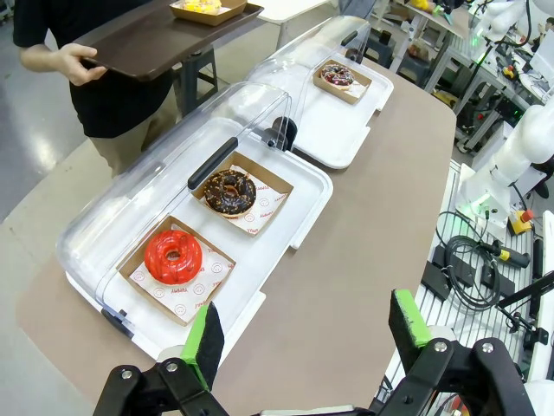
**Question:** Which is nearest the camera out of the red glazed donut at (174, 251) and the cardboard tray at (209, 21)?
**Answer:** The red glazed donut

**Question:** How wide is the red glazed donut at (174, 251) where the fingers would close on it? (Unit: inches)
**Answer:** ~3.6in

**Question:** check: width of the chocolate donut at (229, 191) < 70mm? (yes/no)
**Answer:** No

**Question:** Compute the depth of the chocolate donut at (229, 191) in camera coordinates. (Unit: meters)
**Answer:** ~0.552m

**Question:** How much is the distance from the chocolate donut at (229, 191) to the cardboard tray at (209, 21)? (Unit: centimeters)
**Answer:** ~36.9cm

